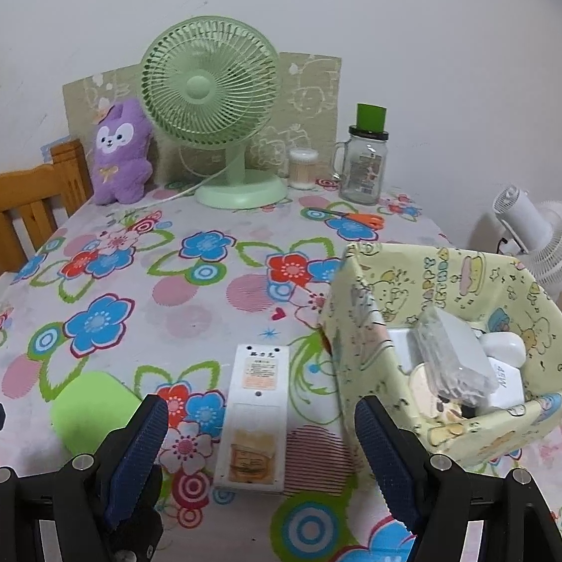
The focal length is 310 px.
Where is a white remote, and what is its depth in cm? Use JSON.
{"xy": [256, 418], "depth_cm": 20.4}
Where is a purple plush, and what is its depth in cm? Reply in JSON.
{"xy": [119, 154], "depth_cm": 47.5}
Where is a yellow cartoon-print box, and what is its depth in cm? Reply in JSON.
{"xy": [368, 328], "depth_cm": 16.6}
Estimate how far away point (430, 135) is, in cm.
52.7
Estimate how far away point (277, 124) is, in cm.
53.9
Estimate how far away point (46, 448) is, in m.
0.19
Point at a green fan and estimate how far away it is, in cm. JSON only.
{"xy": [214, 109], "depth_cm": 34.3}
